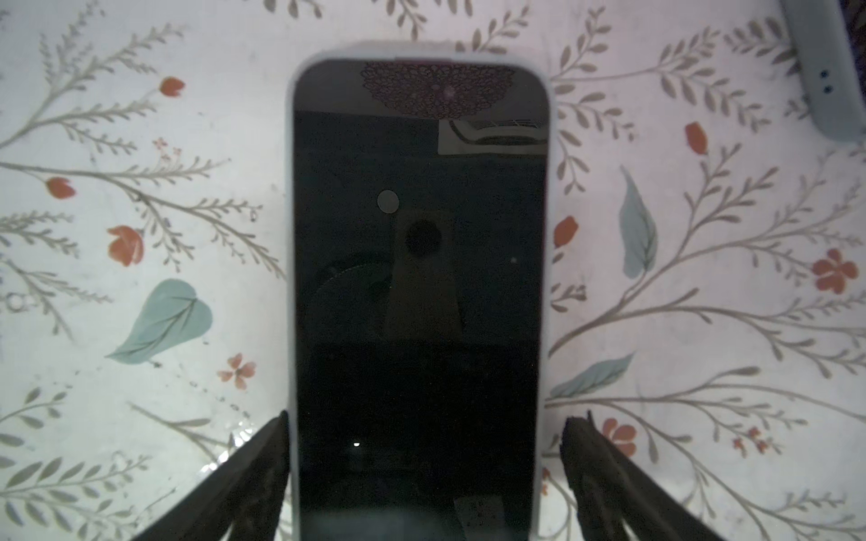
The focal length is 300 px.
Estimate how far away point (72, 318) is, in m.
0.10
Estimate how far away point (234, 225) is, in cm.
9.6
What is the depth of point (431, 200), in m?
0.09
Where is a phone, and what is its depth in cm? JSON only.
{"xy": [419, 190], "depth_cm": 9.2}
